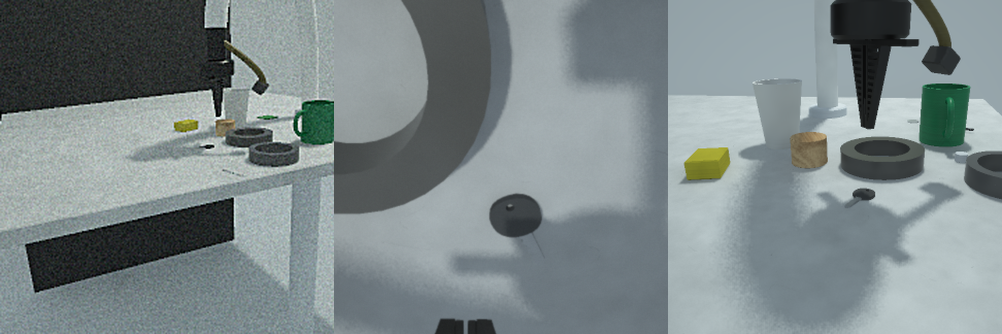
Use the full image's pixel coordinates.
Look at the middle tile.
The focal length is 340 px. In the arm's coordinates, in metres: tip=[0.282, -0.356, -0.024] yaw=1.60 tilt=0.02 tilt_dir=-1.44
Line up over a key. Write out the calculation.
Key: at (518, 221)
Spot straight below the gripper: (471, 183)
Offset right in the picture ≈ 0.023 m
Offset up in the picture ≈ -0.020 m
Picture right, in the arm's axes = (cos(yaw), sin(yaw)) = (cos(1.60), sin(1.60)) = (-0.029, 1.000)
Picture up, in the arm's axes = (-sin(yaw), cos(yaw)) = (-1.000, -0.029)
Move = offset right × picture right + offset up × picture up = 0.023 × (-0.029, 1.000) + (-0.020) × (-1.000, -0.029) = (0.019, 0.024) m
Goal = tip + move = (0.282, -0.356) + (0.019, 0.024) = (0.301, -0.332) m
Distance to move = √(0.019² + 0.024²) = 0.031 m
Lined up before moving (within 0.02 m)? 0.031 ≥ 0.02, so no
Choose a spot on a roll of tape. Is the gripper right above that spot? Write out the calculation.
Roll of tape: at (383, 162)
Spot straight below the gripper: (471, 183)
Offset right in the picture ≈ -0.031 m
Offset up in the picture ≈ 0.026 m
Picture right, in the arm's axes = (cos(yaw), sin(yaw)) = (cos(1.60), sin(1.60)) = (-0.029, 1.000)
Picture up, in the arm's axes = (-sin(yaw), cos(yaw)) = (-1.000, -0.029)
Move = offset right × picture right + offset up × picture up = -0.031 × (-0.029, 1.000) + 0.026 × (-1.000, -0.029) = (-0.025, -0.032) m
Goal = tip + move = (0.282, -0.356) + (-0.025, -0.032) = (0.257, -0.388) m
Distance to move = √((-0.025)² + (-0.032)²) = 0.041 m
Lined up (within 0.02 m)? 0.041 ≥ 0.02, so no
